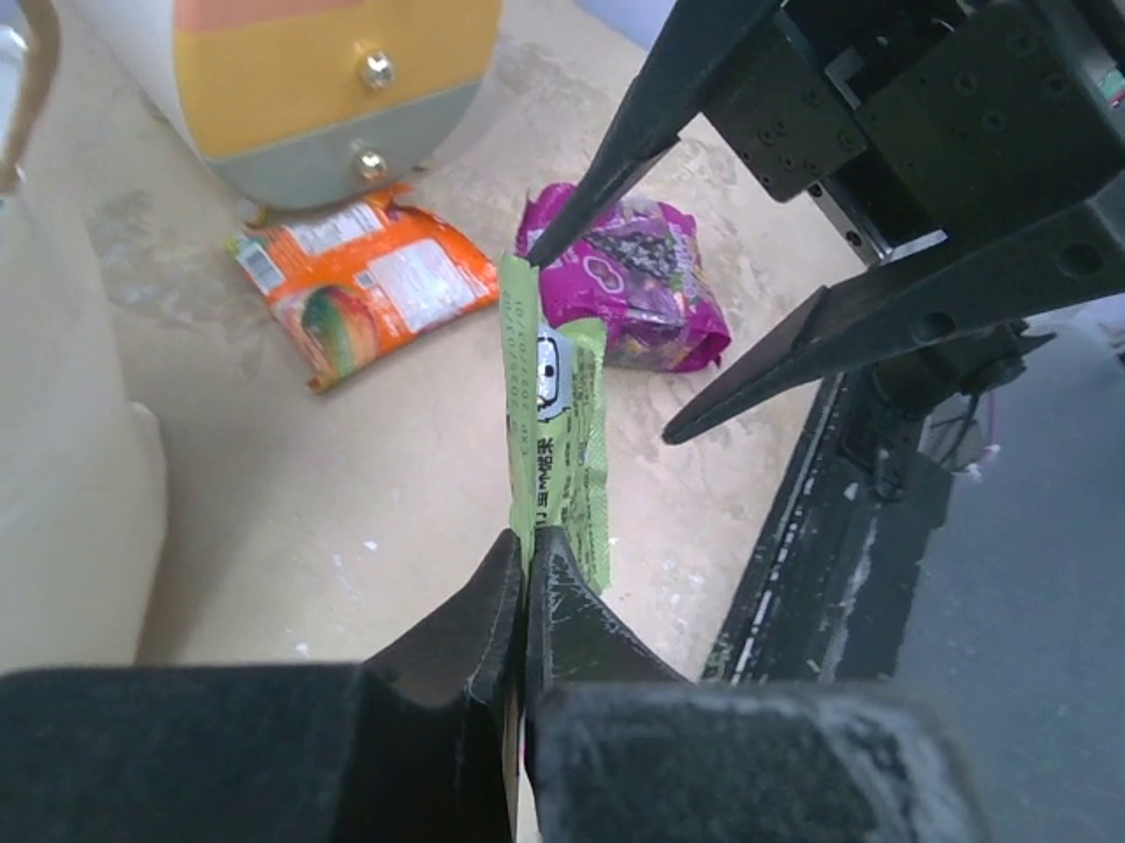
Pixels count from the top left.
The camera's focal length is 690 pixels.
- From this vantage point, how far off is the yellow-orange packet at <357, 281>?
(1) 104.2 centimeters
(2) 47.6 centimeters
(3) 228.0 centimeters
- (2) 47.6 centimeters
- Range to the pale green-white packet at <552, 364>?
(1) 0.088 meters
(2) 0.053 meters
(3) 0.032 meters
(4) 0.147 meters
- (4) 0.147 meters
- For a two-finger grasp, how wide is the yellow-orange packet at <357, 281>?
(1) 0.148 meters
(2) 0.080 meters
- (1) 0.148 meters
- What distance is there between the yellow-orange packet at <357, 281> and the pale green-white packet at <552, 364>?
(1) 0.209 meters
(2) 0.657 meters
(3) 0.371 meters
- (3) 0.371 meters
